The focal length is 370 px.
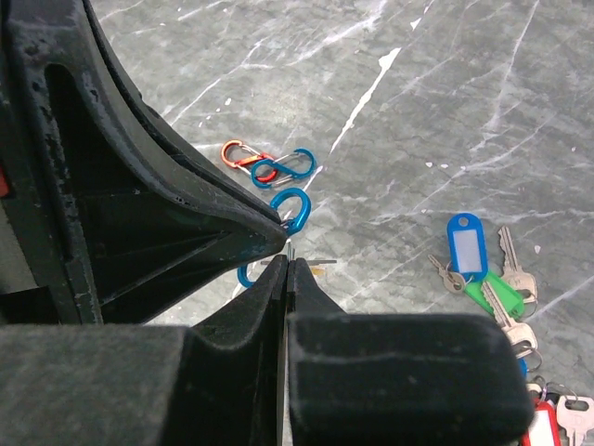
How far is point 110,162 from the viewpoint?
7.7 cm

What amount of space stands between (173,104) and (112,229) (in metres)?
0.26

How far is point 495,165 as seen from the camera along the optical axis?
0.857 feet

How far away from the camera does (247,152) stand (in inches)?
11.82

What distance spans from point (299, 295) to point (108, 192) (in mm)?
55

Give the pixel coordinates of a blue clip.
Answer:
[295, 209]

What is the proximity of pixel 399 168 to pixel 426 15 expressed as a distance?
0.13 metres

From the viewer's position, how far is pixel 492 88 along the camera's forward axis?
0.27 metres

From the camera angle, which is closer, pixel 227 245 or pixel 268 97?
pixel 227 245

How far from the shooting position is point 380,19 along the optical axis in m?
0.30

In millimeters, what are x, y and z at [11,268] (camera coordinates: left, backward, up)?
(55, -68, -9)

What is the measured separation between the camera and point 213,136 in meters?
0.31

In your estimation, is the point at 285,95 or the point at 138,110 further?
the point at 285,95

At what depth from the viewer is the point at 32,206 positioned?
6.1 cm

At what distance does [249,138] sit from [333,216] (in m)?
0.10

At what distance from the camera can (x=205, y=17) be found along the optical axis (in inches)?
12.98

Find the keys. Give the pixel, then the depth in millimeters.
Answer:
(464,245), 244 millimeters

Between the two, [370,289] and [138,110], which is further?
[370,289]

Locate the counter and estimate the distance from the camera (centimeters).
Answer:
(418,111), 27.8 centimeters

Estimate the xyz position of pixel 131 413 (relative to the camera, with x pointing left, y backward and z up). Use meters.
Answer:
(0.017, -0.035, -0.019)
